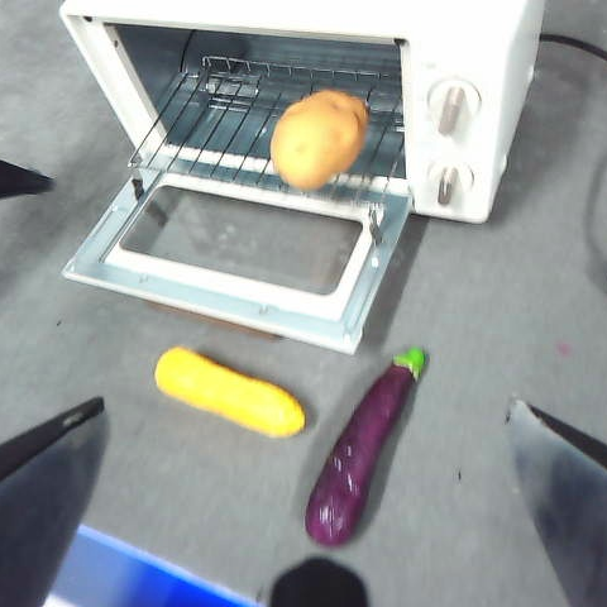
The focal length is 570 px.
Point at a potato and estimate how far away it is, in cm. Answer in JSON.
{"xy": [318, 138], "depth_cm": 44.3}
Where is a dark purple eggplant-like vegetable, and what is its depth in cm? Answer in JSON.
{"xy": [338, 500], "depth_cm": 38.0}
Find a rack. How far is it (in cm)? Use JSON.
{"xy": [219, 110], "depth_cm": 62.5}
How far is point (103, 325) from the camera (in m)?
0.537
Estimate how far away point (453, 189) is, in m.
0.465
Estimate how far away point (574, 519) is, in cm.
10.5
